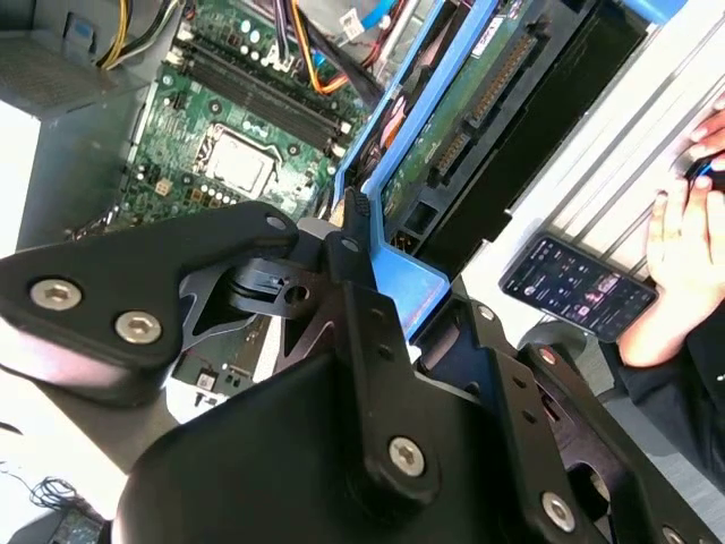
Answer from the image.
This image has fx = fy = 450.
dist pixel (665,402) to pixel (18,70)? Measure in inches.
29.0 in
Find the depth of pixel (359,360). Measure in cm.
7.5 cm
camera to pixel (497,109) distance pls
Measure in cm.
12.3 cm
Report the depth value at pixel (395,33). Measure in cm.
30.8 cm
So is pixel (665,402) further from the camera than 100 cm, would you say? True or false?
false
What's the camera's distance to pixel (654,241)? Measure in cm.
44.6 cm
